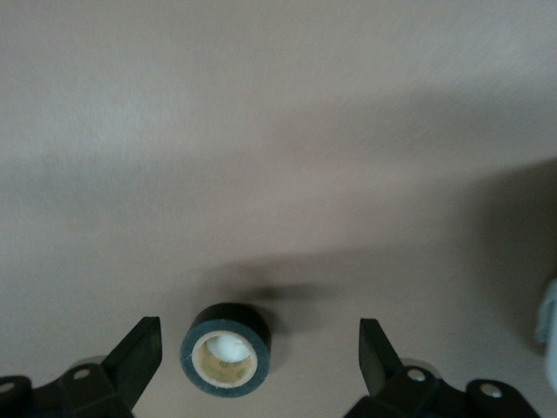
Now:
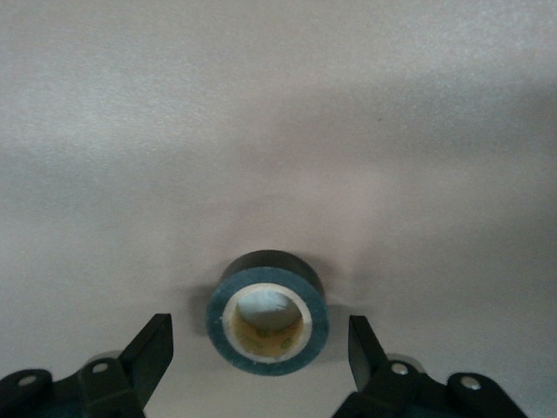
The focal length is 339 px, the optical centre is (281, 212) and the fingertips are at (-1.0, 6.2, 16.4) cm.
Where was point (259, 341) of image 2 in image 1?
[221, 370]
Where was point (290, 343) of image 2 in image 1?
[243, 373]
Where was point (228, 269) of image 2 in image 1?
[197, 317]
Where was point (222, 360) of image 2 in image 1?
[195, 384]
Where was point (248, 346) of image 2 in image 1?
[212, 375]
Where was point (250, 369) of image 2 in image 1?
[213, 393]
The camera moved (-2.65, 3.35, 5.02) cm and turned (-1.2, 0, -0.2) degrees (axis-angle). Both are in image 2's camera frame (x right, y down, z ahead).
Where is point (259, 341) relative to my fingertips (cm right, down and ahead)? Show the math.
Same point in image 1: (221, 370)
Lens distortion: small
With the camera's turn undone = (221, 370) rotated by (1.2, 0, 0.2) degrees = (221, 361)
Parallax in x = 221 - 259 = -38 px
Pixels from centre = 221 - 281 = -60 px
Depth = (focal length * move right - pixels from centre * move ahead) / parallax = (339 * (-2.65) - (-60) * 5.02) / (-38) = (-898.35 - (-301.2)) / (-38) = -597.15 / (-38) = 15.7 cm
Right of the camera = (x - centre x) * depth / focal length = (259 - 281) * 15.7 / 339 = -1.0 cm
Down from the camera = (y - centre y) * depth / focal length = (341 - 212) * 15.7 / 339 = 6.0 cm
From the fingertips = (right, down, depth) - fingertips = (-1.0, 6.0, 15.7) - (-1.0, 6.2, 16.4) = (0.0, -0.2, -0.7) cm
Between the fingers? yes
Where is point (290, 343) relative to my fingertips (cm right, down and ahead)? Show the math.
Same point in image 1: (243, 373)
Lens distortion: small
With the camera's turn undone = (243, 373) rotated by (1.2, 0, 0.2) degrees = (243, 364)
Parallax in x = 243 - 290 = -47 px
Pixels from centre = 243 - 281 = -38 px
Depth = (focal length * move right - pixels from centre * move ahead) / parallax = (339 * (-2.65) - (-38) * 5.02) / (-47) = (-898.35 - (-190.76)) / (-47) = -707.59 / (-47) = 15.1 cm
Right of the camera = (x - centre x) * depth / focal length = (290 - 281) * 15.1 / 339 = 0.4 cm
Down from the camera = (y - centre y) * depth / focal length = (343 - 212) * 15.1 / 339 = 5.8 cm
From the fingertips = (right, down, depth) - fingertips = (0.4, 5.8, 15.1) - (-1.0, 6.2, 16.4) = (1.4, -0.4, -1.3) cm
Between the fingers? yes
